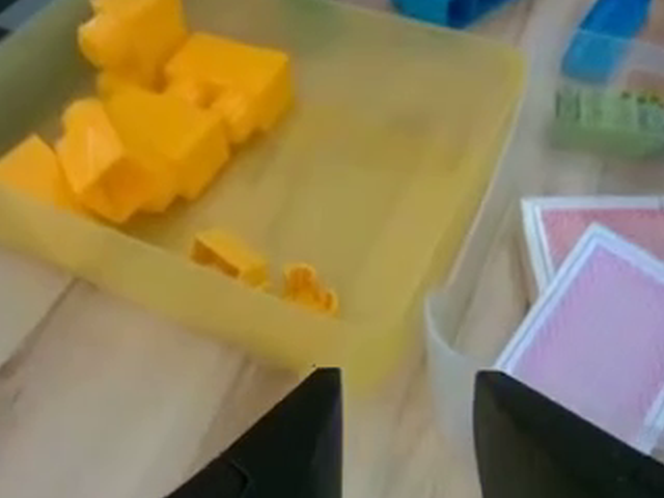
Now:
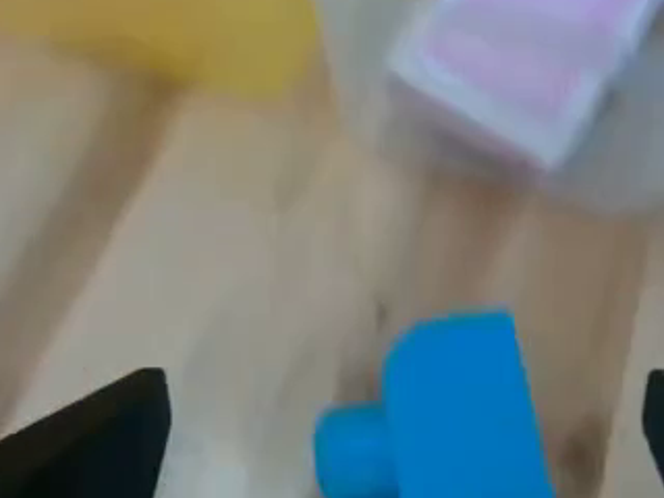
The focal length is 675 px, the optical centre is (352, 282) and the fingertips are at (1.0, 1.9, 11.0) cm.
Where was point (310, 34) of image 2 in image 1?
[403, 349]
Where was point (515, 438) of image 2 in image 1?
out of view
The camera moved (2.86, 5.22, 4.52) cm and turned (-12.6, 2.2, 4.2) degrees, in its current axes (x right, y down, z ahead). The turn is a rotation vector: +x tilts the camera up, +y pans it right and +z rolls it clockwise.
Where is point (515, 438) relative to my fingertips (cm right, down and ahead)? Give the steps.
Same point in image 1: out of view, so can't triangulate
Estimated depth ≈ 16.7 cm
Right of the camera = (x − centre x) × depth ÷ focal length = (515 − 352) × 16.7 ÷ 675 = 4.0 cm
Down from the camera = (y − centre y) × depth ÷ focal length = (438 − 282) × 16.7 ÷ 675 = 3.9 cm
From the fingertips = (right, down, depth) − fingertips = (4.0, 3.9, 16.7) − (1.0, 1.9, 11.0) = (3.0, 2.0, 5.7) cm
Between the fingers? no
